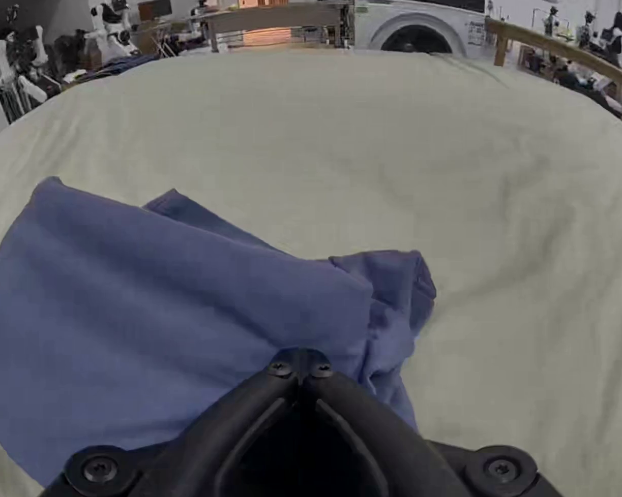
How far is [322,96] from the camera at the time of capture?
1.194 feet

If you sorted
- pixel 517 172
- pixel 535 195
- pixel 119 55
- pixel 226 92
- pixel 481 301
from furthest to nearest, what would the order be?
pixel 119 55, pixel 226 92, pixel 517 172, pixel 535 195, pixel 481 301

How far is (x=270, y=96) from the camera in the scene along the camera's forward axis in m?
0.376

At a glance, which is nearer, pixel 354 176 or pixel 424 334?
pixel 424 334

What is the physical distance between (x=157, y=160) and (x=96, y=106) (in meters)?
0.407

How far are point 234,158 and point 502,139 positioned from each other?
30.3 centimetres

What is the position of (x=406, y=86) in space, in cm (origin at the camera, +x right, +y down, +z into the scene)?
(15.9, -26.0, 40.5)

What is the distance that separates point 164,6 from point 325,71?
223.61 inches

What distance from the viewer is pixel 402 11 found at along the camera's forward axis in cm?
91.0

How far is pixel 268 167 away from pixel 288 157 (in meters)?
0.023

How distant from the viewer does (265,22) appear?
1.157m

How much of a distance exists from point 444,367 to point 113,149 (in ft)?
1.279

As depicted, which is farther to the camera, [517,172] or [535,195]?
[517,172]

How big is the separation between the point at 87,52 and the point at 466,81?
17.196 ft

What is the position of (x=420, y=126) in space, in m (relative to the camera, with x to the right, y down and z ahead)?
(0.125, -0.135, 0.293)

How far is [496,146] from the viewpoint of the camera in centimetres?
26.5

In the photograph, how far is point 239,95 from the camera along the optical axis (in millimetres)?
388

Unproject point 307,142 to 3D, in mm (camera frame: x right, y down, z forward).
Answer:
(-3, -102, 267)

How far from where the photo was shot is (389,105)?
0.339 m

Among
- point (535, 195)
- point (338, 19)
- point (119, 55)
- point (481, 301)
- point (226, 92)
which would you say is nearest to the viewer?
point (481, 301)

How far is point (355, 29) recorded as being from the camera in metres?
1.016

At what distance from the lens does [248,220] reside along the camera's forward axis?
0.190 m

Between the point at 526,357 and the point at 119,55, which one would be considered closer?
the point at 526,357
